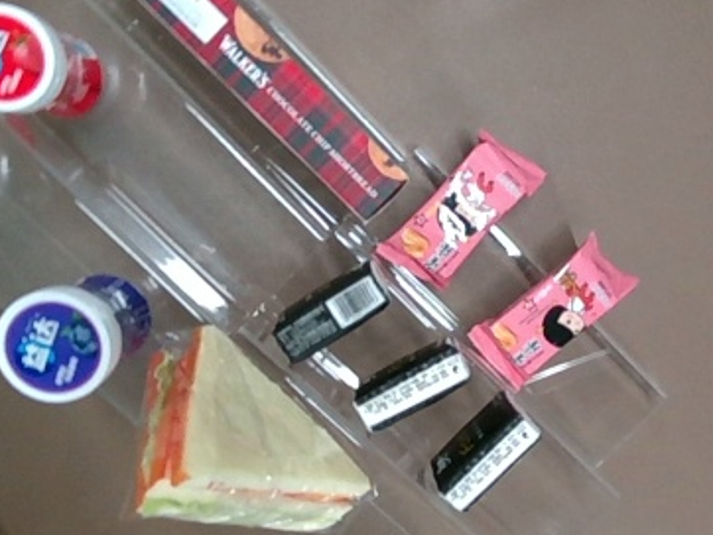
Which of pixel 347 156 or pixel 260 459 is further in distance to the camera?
pixel 347 156

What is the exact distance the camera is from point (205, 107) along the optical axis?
58.5 centimetres

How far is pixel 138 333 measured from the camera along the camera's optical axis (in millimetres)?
435

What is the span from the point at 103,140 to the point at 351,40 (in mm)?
200

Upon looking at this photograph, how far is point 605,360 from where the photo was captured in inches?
24.33

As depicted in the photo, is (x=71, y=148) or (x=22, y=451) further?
(x=22, y=451)

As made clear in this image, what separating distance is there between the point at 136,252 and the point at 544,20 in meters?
0.357

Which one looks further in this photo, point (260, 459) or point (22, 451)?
point (22, 451)

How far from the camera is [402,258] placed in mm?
554

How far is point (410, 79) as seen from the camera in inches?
23.48

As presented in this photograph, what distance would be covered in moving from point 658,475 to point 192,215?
1.464 ft

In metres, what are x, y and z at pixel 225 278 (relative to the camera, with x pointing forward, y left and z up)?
(0.599, 0.099, -0.009)

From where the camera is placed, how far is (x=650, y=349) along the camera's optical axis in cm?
61.9

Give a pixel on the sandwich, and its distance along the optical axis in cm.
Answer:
(245,449), 39.0 cm

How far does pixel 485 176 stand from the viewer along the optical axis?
1.759ft

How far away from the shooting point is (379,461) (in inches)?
19.27

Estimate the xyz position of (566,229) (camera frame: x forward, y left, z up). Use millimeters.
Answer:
(608, -172, 31)

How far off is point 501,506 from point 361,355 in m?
0.180
